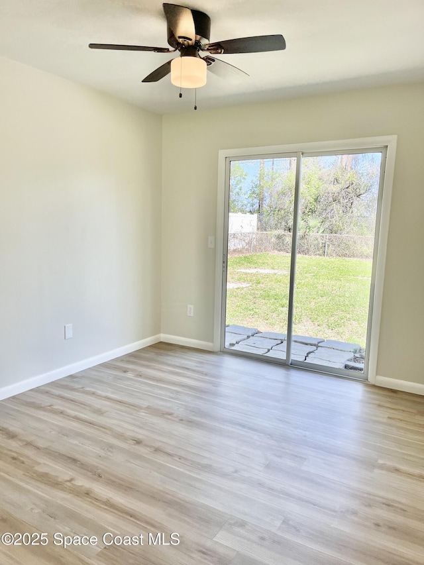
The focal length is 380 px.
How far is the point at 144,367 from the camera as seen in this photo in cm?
360

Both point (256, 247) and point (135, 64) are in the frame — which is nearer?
point (135, 64)

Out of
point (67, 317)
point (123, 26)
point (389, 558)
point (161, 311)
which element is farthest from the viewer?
point (161, 311)

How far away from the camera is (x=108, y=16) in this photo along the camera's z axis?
2.13m

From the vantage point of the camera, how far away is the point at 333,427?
8.44 ft

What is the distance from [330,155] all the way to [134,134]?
6.32ft

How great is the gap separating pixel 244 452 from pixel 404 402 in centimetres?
151

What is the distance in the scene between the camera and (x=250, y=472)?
2.07 meters

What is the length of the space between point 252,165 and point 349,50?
1454 millimetres

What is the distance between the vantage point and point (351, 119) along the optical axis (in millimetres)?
3250

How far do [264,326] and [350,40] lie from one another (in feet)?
8.16

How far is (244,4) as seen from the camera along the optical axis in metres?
1.99

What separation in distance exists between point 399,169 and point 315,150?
2.39ft

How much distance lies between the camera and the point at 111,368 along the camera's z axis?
3.57m

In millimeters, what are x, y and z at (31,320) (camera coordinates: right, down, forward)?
(-1439, 306, 3045)

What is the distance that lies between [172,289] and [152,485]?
2.61 meters

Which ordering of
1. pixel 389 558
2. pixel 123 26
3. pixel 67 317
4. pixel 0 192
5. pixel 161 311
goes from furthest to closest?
1. pixel 161 311
2. pixel 67 317
3. pixel 0 192
4. pixel 123 26
5. pixel 389 558

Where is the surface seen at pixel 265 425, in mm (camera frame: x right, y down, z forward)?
(360, 965, 2576)

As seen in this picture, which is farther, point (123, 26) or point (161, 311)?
point (161, 311)

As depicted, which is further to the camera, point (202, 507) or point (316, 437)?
point (316, 437)

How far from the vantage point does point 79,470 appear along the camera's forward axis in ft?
6.74

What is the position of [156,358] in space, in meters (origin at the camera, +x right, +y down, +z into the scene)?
(-0.56, 0.77, 3.87)

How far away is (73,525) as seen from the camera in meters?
1.68
